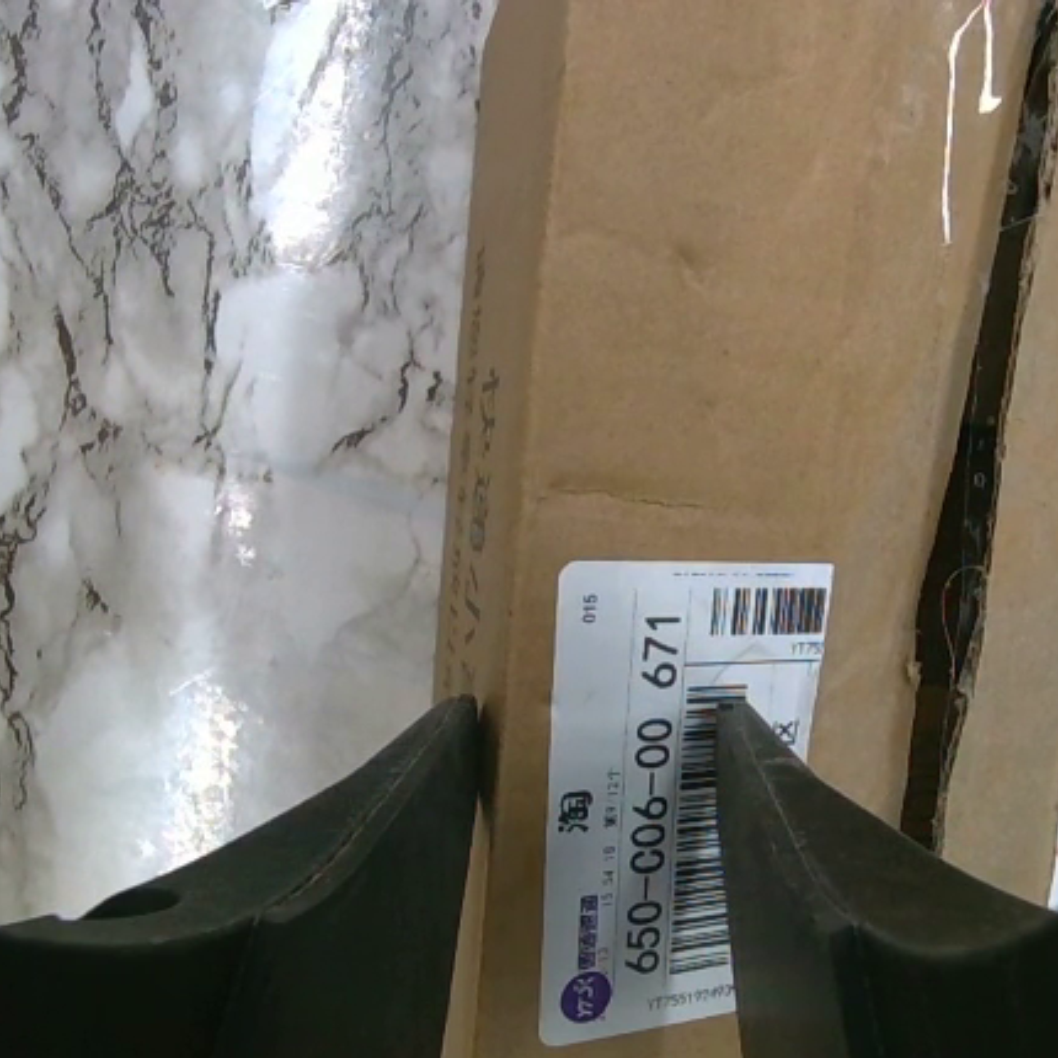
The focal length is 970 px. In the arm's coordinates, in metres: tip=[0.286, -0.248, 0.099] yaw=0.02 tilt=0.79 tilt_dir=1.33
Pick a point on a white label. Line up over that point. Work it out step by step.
White label: at (663, 640)
Going straight down, the gripper lands at: (592, 723)
Gap right in the image: about 0.008 m
Gap up in the image: about 0.015 m
Image right, in the arm's axes = (cos(yaw), sin(yaw)) = (cos(0.02), sin(0.02)) = (1.000, 0.020)
Image up, in the arm's axes = (-sin(yaw), cos(yaw)) = (-0.020, 1.000)
Move = gap right * image right + gap up * image up = 0.008 * (1.000, 0.020) + 0.015 * (-0.020, 1.000) = (0.008, 0.015) m
Goal = tip + move = (0.286, -0.248) + (0.008, 0.015) = (0.294, -0.233) m
Distance to move = sqrt(0.008^2 + 0.015^2) = 0.017 m
Lined up already (within 0.02 m)? 0.017 < 0.02, so yes
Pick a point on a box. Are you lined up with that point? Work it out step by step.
Box: at (734, 220)
Going straight down, the gripper lands at: (592, 723)
Gap right in the image: about 0.018 m
Gap up in the image: about 0.074 m
Image right, in the arm's axes = (cos(yaw), sin(yaw)) = (cos(0.02), sin(0.02)) = (1.000, 0.020)
Image up, in the arm's axes = (-sin(yaw), cos(yaw)) = (-0.020, 1.000)
Move = gap right * image right + gap up * image up = 0.018 * (1.000, 0.020) + 0.074 * (-0.020, 1.000) = (0.017, 0.074) m
Goal = tip + move = (0.286, -0.248) + (0.017, 0.074) = (0.303, -0.174) m
Distance to move = sqrt(0.017^2 + 0.074^2) = 0.076 m
Lined up (within 0.02 m)? 0.076 >= 0.02, so no
